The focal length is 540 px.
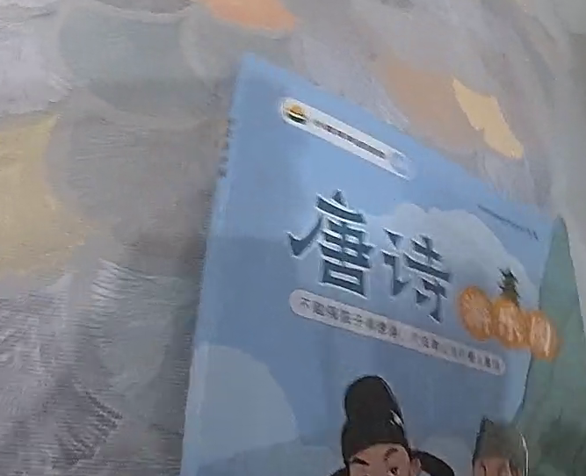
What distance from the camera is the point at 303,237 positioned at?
15.9 cm

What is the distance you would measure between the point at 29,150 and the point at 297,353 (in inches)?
3.57

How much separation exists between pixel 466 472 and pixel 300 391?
65mm

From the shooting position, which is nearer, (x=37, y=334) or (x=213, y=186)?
(x=37, y=334)

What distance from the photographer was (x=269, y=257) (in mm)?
150

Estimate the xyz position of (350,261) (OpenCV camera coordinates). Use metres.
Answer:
(0.018, 0.007, 0.163)

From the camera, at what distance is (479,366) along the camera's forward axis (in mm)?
174

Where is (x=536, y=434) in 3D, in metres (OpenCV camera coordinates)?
(0.091, 0.070, 0.177)

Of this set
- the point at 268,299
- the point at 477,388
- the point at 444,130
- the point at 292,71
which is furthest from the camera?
the point at 444,130

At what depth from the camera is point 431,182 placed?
202 mm

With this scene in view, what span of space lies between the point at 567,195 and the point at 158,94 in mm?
256

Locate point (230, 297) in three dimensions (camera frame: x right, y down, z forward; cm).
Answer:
(-1.6, 1.5, 13.9)

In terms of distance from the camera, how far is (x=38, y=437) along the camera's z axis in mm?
103

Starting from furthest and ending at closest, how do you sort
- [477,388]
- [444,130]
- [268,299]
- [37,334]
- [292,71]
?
[444,130], [292,71], [477,388], [268,299], [37,334]

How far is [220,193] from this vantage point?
15.4 centimetres

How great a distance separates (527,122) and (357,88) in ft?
0.50

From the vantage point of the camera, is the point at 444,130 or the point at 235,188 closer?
the point at 235,188

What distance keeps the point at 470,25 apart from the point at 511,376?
0.796ft

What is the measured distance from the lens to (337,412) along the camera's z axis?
5.46 inches

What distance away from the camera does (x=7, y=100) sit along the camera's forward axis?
133mm

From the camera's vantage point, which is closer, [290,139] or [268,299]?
[268,299]

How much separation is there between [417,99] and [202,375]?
0.556 feet

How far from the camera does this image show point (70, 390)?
0.366 ft
